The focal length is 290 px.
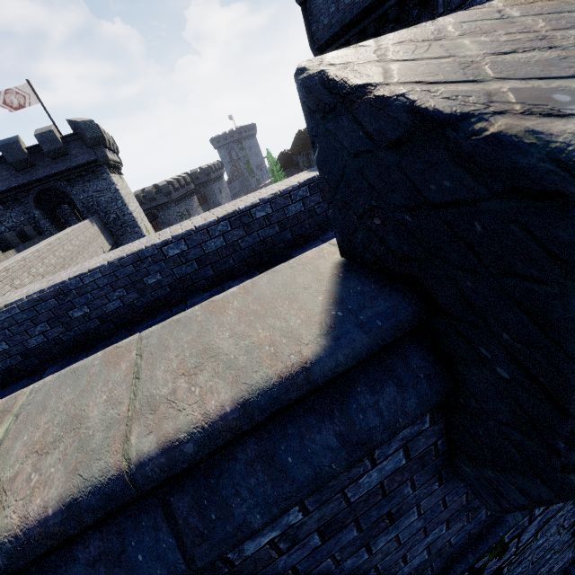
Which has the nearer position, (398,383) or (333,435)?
(333,435)

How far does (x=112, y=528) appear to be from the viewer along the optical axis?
1011 millimetres

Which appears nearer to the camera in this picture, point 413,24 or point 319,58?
point 319,58

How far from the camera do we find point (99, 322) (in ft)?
14.6

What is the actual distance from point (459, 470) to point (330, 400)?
106cm

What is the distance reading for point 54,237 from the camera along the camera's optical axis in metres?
14.9

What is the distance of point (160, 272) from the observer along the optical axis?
454 centimetres

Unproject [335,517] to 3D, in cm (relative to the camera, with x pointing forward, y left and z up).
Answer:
(143, -24, -114)

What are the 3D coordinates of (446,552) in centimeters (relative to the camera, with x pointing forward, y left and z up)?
(217, -120, -201)

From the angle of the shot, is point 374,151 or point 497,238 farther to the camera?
point 374,151

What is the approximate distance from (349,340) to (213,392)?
56 cm

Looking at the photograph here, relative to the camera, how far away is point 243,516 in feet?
3.51

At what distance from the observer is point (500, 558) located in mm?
4559

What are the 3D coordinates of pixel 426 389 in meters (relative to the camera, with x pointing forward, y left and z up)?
(1.26, -0.61, -0.45)

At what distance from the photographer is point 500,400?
1.08 metres

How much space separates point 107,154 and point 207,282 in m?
27.6

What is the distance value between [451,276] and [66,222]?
39.4 metres

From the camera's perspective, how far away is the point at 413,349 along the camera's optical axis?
1301 millimetres

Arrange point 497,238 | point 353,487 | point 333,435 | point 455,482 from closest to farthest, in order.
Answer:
point 497,238 → point 333,435 → point 353,487 → point 455,482

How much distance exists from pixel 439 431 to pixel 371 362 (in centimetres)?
69

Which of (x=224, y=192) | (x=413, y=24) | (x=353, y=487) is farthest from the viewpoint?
(x=224, y=192)

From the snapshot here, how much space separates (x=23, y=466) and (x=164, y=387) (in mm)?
544

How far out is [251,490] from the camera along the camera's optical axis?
1.09m
